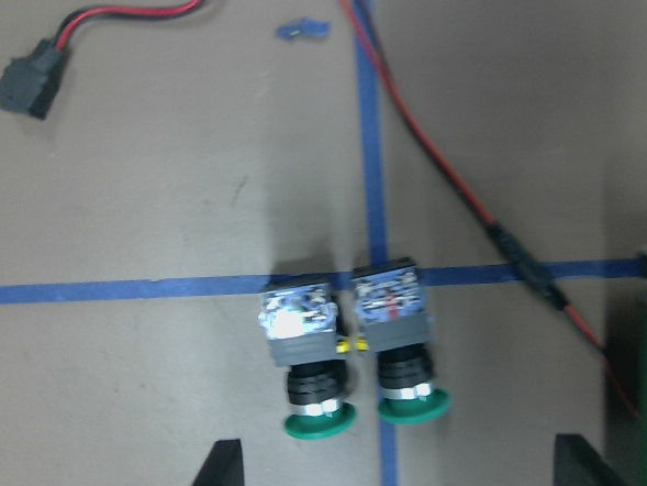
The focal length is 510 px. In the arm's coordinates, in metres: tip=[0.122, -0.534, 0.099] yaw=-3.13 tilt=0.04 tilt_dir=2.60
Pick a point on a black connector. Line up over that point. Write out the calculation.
Black connector: at (30, 81)
Spot straight below the gripper: (375, 358)
Error right in the picture ≈ -0.159 m
Error up in the picture ≈ 0.137 m
Picture right, in the arm's axes = (cos(yaw), sin(yaw)) = (cos(-3.13), sin(-3.13)) = (-1.000, -0.012)
Picture up, in the arm's axes = (-sin(yaw), cos(yaw)) = (0.012, -1.000)
Move = error right × picture right + error up × picture up = -0.159 × (-1.000, -0.012) + 0.137 × (0.012, -1.000) = (0.161, -0.135) m
Goal = tip + move = (0.122, -0.534) + (0.161, -0.135) = (0.283, -0.669) m
Length of the move = √(0.161² + (-0.135)²) = 0.210 m
Already lined up (within 0.02 m)? 0.210 ≥ 0.02, so no
